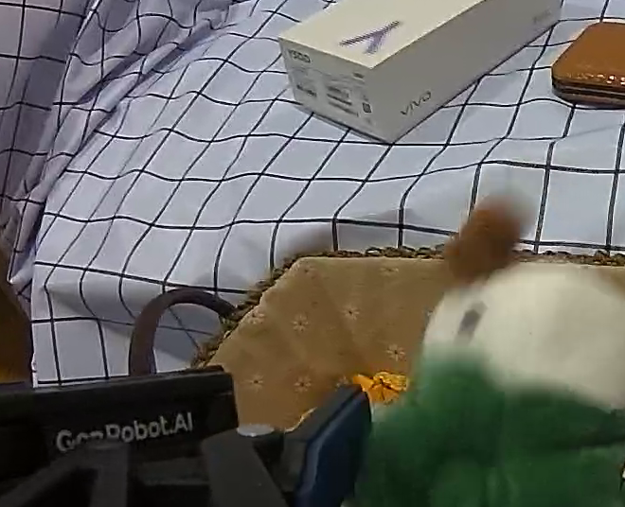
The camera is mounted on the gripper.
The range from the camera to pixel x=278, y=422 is 33.4 centimeters.
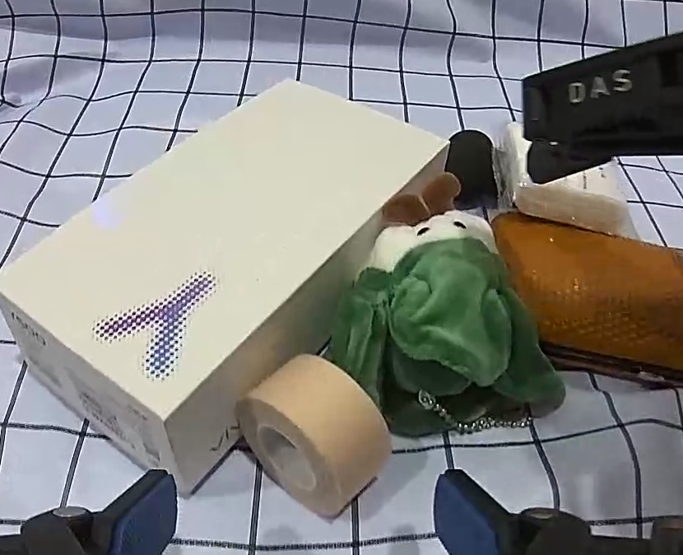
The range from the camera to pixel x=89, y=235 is 20.8 centimeters.
